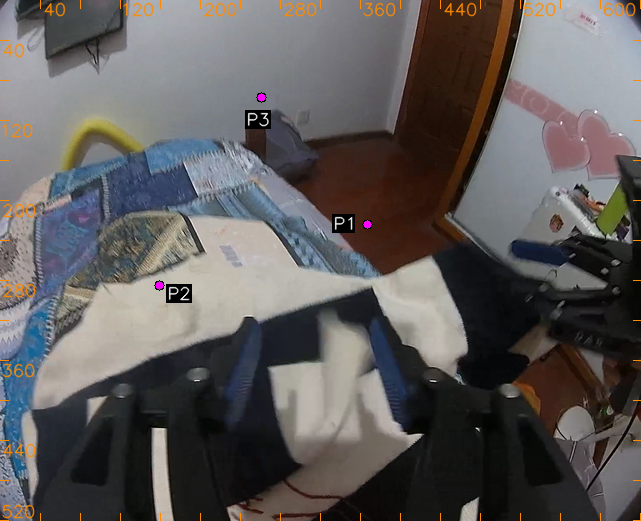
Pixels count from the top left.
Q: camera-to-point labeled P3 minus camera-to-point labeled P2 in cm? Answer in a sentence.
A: Taking the point labeled P2 as the reference, the point labeled P3 is farther away by 109.0 centimetres.
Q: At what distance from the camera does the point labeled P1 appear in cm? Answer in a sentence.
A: The photo places the point labeled P1 at a depth of 132.7 centimetres.
